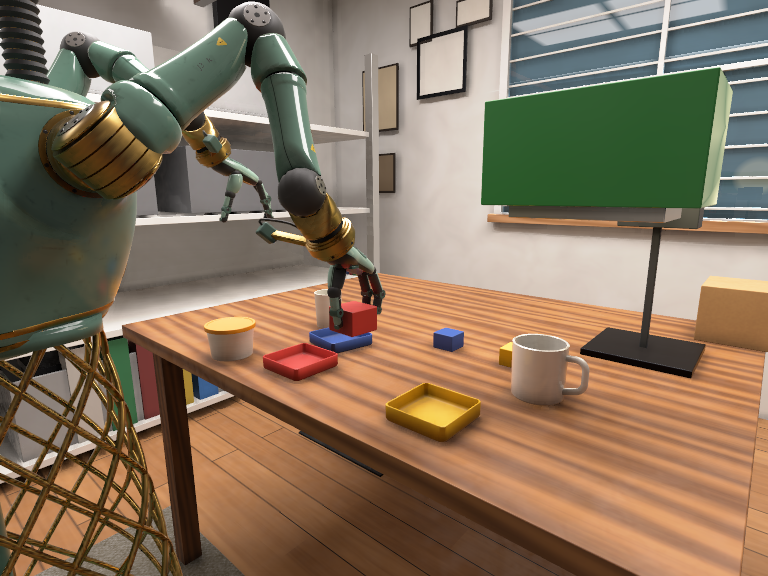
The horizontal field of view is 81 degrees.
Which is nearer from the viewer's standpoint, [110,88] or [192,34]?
[110,88]

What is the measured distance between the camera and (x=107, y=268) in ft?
1.882

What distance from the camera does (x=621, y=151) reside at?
1.946ft

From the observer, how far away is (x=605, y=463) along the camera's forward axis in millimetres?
578

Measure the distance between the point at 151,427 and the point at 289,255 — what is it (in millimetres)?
1657

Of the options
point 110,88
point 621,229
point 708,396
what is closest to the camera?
point 110,88

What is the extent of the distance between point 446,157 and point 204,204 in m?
1.681

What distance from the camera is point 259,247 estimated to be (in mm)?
3252

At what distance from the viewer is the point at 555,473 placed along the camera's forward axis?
558 millimetres

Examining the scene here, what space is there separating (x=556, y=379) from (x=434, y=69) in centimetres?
279.0

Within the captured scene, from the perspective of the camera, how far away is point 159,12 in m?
2.624

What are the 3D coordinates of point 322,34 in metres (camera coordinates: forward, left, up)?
(3.520, 0.480, 1.980)

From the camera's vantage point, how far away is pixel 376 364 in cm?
91.3

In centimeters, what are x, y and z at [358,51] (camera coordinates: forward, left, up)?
(345.0, 19.5, 181.1)

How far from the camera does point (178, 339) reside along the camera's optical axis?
107.6cm

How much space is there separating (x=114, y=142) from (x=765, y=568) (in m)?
1.896

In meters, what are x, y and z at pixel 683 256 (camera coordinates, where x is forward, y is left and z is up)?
(2.289, -1.521, 0.160)

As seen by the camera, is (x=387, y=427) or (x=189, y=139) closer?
(x=387, y=427)

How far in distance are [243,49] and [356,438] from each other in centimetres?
52.2

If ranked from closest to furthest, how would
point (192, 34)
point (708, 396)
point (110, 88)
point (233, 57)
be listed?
point (110, 88) → point (233, 57) → point (708, 396) → point (192, 34)

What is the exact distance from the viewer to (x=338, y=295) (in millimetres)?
610

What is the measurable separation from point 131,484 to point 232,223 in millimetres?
1800
